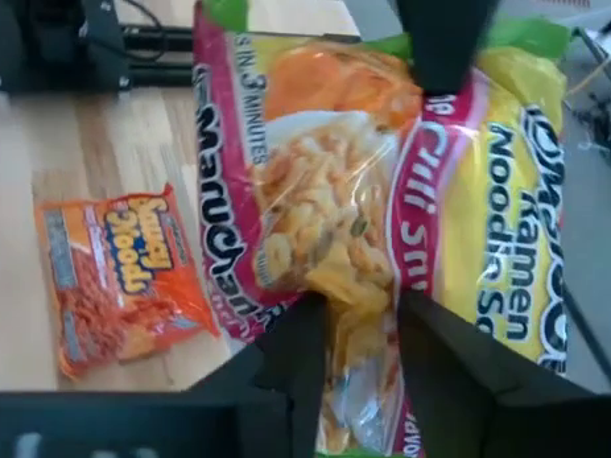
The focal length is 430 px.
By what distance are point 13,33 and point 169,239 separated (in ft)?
0.809

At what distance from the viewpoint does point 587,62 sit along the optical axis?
247.9cm

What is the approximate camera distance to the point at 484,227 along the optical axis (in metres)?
0.108

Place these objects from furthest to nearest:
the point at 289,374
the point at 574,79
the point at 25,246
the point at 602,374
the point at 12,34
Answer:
1. the point at 574,79
2. the point at 602,374
3. the point at 12,34
4. the point at 25,246
5. the point at 289,374

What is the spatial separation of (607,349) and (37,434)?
2.045 meters

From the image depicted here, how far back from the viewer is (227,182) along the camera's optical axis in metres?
0.110

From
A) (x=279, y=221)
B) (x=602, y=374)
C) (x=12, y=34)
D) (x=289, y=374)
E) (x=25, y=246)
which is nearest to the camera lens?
(x=289, y=374)

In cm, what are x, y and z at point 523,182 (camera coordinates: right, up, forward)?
(5.9, 1.2, 11.2)

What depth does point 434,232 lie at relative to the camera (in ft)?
0.348

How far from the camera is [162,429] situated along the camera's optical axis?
3.6 cm

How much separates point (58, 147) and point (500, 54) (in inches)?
15.93

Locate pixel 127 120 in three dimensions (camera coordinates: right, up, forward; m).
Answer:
(-0.181, 0.110, 0.443)

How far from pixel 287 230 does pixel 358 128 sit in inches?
1.31

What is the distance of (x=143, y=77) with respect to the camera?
45.9cm

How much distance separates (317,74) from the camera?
11.4cm

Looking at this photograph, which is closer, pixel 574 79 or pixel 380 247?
pixel 380 247

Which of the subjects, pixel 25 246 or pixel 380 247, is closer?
pixel 380 247

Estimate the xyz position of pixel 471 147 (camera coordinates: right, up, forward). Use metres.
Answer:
(0.044, 0.021, 0.110)

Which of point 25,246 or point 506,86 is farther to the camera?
point 25,246

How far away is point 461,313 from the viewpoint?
105mm

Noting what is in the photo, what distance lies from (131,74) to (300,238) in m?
0.412

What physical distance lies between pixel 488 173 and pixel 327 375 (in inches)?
2.62

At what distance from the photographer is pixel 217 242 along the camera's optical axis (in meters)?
0.109
